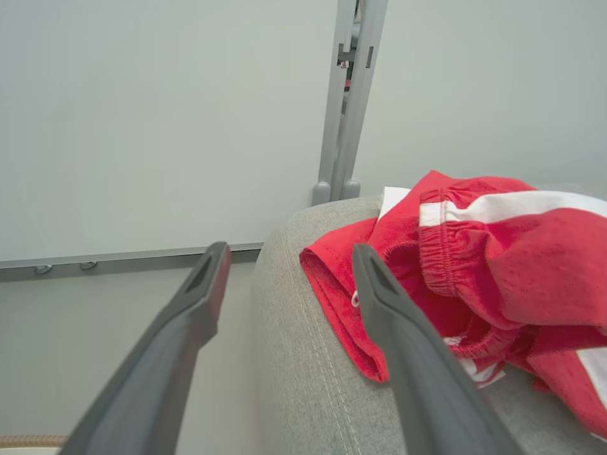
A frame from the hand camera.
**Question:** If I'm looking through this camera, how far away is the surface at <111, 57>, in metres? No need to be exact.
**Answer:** 0.45 m.

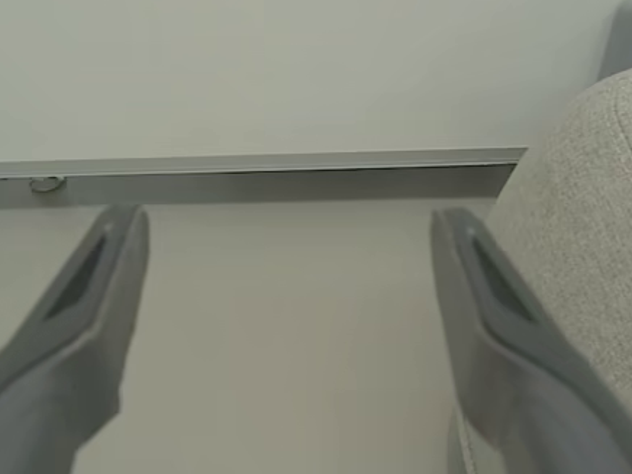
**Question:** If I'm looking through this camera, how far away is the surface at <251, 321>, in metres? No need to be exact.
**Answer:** 0.62 m.

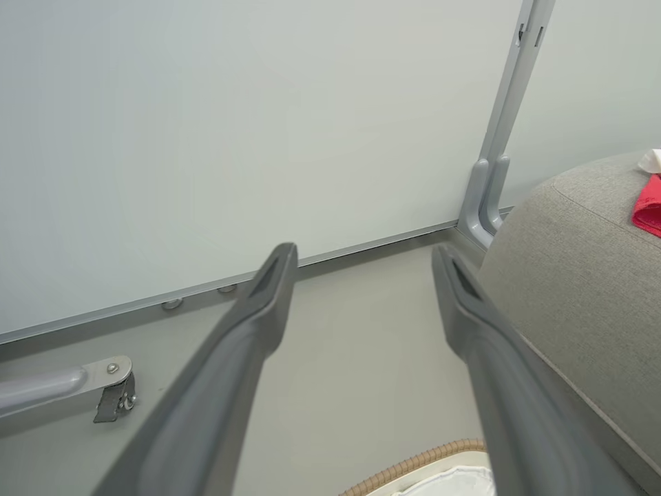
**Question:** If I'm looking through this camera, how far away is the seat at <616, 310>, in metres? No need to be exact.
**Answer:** 0.35 m.

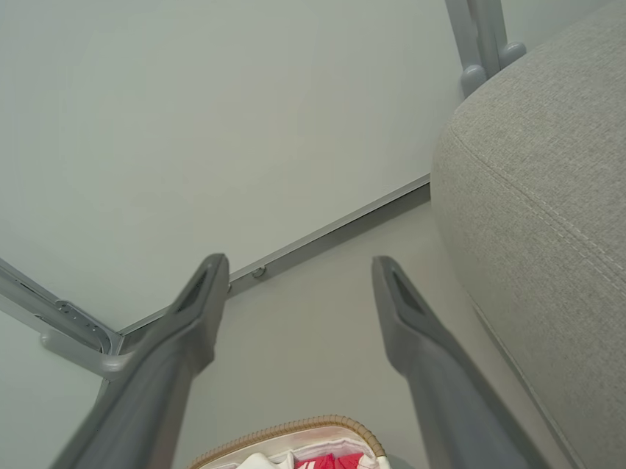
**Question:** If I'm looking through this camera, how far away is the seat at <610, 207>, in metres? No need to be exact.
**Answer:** 0.21 m.

